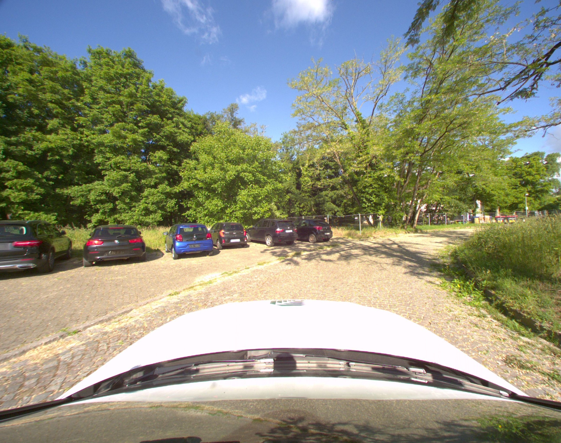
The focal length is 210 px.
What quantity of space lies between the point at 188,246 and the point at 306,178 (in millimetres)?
32403

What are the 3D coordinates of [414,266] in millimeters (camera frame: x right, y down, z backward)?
(4283, 1491, -6919)

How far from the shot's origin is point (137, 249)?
7632 mm

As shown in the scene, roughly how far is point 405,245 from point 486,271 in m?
7.49

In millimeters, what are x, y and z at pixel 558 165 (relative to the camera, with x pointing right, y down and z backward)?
(89088, -17692, -68331)

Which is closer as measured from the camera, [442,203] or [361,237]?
[361,237]

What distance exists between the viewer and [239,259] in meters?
8.62

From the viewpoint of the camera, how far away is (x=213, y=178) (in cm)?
1793

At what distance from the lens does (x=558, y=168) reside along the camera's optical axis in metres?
65.5

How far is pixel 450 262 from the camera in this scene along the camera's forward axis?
7.52 m

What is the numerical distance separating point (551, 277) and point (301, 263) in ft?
18.9

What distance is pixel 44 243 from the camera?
6176 mm

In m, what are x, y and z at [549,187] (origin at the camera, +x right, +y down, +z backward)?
(70.65, -8.71, -55.86)

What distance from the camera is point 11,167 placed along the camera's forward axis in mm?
13805

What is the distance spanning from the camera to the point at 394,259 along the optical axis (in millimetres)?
8107

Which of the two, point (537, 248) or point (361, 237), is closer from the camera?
point (537, 248)

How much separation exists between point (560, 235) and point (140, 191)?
26.7 metres

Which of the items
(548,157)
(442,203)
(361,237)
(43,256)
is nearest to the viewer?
(43,256)

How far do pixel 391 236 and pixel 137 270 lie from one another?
59.4 feet

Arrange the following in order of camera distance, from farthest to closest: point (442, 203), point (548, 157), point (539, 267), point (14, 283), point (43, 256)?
point (548, 157), point (442, 203), point (43, 256), point (14, 283), point (539, 267)

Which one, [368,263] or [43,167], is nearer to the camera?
[368,263]

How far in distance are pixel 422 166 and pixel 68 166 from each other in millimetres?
32303

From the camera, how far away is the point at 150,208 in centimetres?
1840
